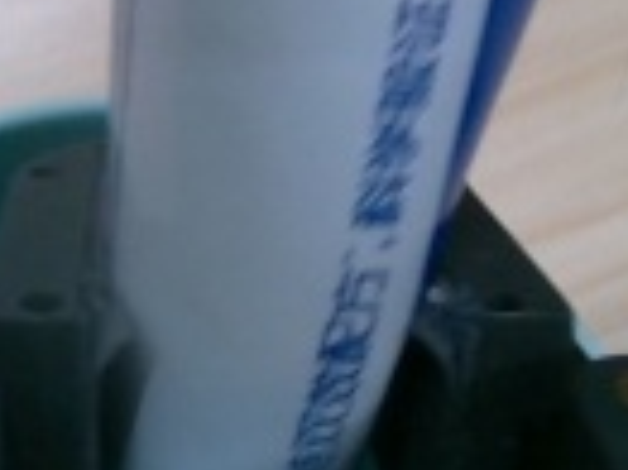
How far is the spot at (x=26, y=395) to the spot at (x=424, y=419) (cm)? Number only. 3.1
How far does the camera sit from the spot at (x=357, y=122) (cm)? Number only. 6.4
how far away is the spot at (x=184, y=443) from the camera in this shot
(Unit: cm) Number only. 7.8
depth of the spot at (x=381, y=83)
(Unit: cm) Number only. 6.3
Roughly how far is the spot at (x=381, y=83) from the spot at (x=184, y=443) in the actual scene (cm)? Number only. 3.2
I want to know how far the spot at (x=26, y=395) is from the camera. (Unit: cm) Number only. 7.5
